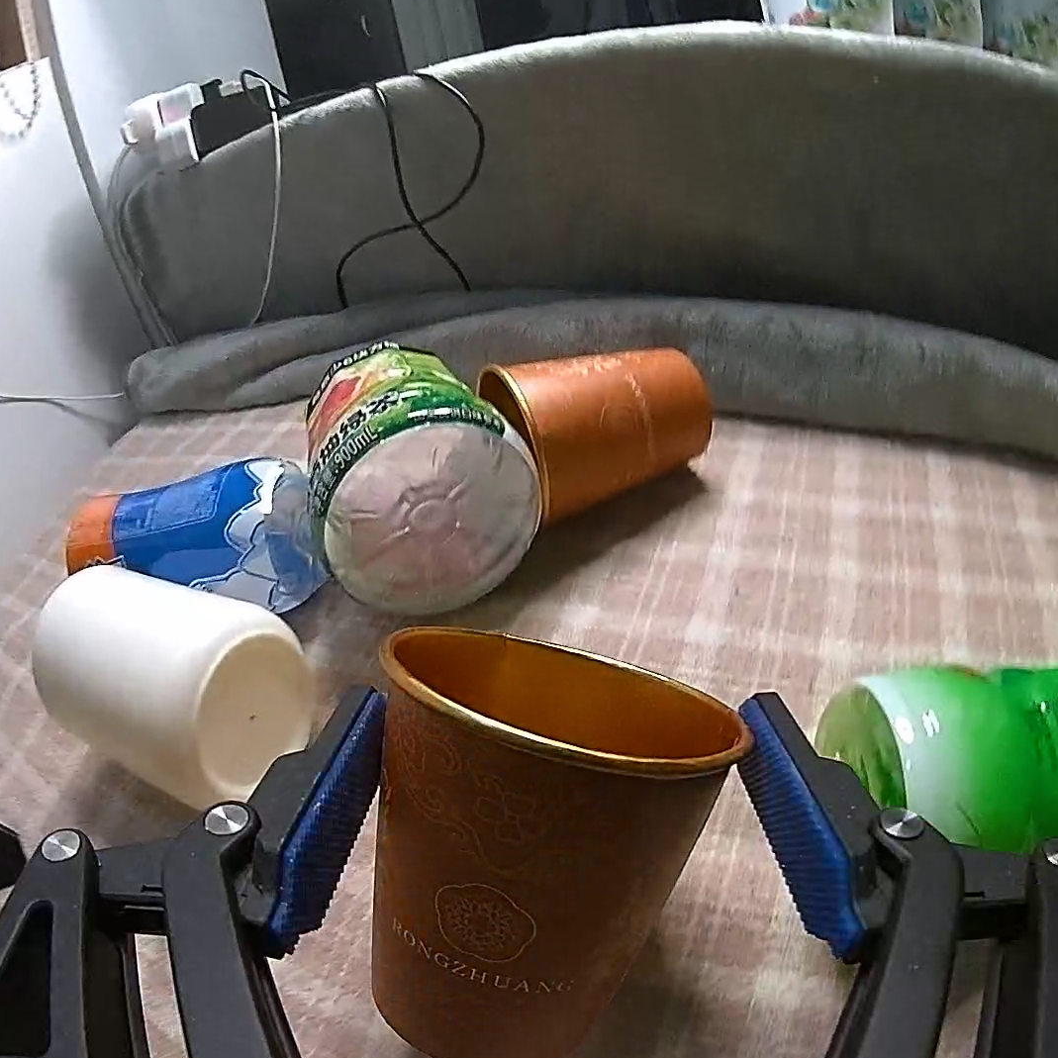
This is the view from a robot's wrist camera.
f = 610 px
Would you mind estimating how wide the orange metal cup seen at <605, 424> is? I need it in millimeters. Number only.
53

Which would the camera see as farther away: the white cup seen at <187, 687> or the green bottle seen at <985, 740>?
white cup

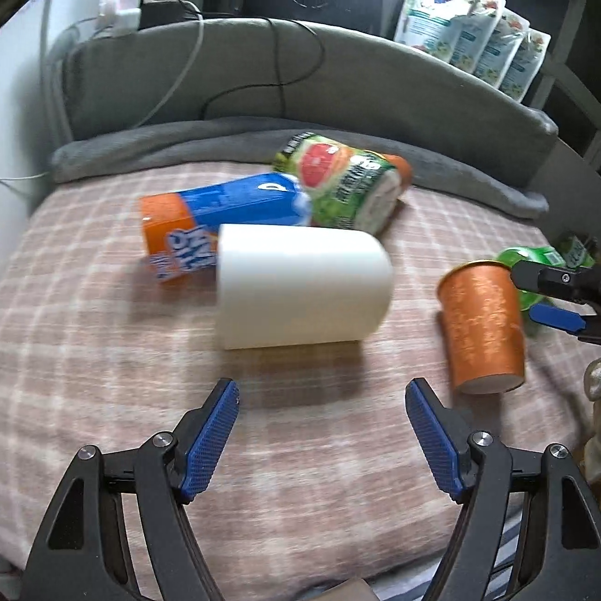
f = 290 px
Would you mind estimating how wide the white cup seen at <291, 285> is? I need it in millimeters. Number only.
63

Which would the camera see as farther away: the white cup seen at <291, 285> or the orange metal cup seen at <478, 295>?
orange metal cup

